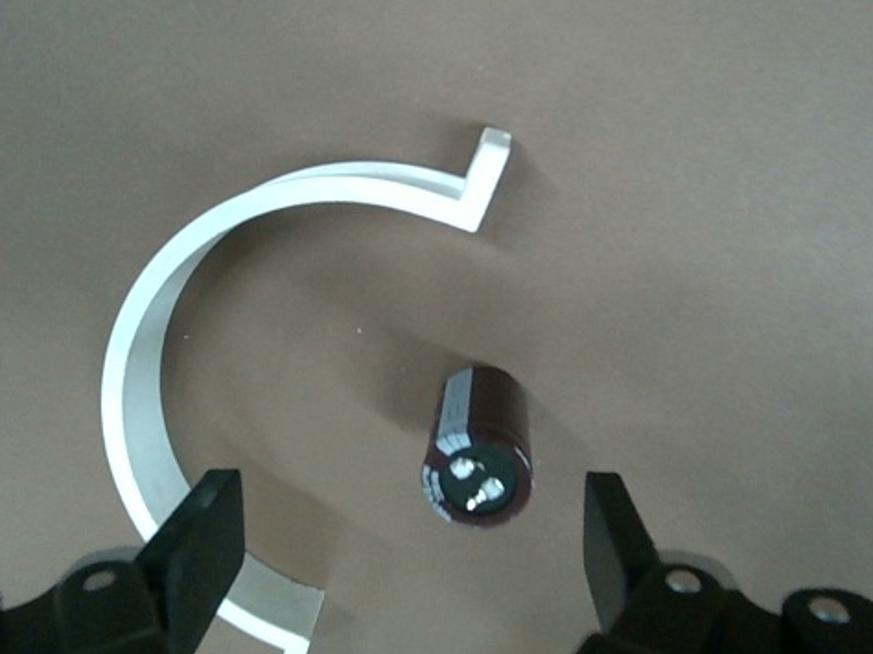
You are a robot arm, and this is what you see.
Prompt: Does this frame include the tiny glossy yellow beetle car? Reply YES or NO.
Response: NO

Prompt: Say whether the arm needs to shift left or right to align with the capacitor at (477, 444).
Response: right

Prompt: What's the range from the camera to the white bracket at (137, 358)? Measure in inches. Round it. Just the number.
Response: 9

